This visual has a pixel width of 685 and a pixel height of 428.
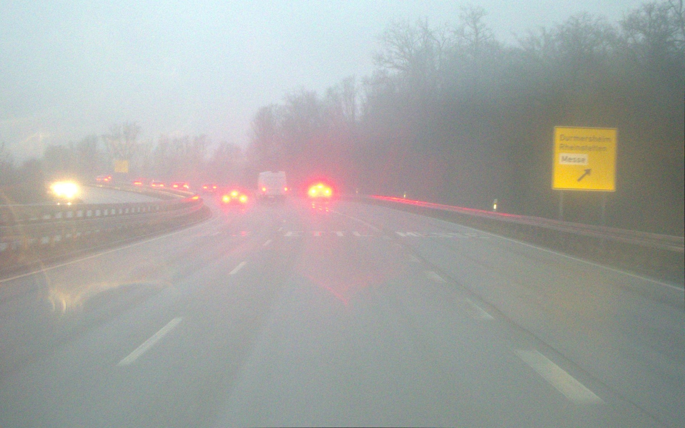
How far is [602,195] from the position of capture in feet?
143

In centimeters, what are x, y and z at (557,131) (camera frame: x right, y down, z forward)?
(775, -278, 4357)

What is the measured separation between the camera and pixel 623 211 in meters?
43.4

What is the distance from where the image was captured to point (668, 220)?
42952 millimetres

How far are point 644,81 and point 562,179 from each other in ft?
14.6

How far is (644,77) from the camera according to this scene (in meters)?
43.0

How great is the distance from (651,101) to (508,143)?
16.9 ft

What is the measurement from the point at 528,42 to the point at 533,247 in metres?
7.25

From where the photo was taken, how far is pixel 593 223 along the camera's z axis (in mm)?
43482

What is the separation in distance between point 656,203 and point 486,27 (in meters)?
8.64

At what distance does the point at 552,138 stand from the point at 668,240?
17.7ft

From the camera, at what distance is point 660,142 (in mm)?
43031

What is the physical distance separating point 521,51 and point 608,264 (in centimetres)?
813

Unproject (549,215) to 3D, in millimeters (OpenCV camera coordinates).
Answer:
(7503, 206, 43706)

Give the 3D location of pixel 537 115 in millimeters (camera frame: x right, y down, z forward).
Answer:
(7051, -3352, 43667)

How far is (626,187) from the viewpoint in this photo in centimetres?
4336

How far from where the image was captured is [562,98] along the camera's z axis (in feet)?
143

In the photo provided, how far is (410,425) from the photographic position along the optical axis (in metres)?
8.40
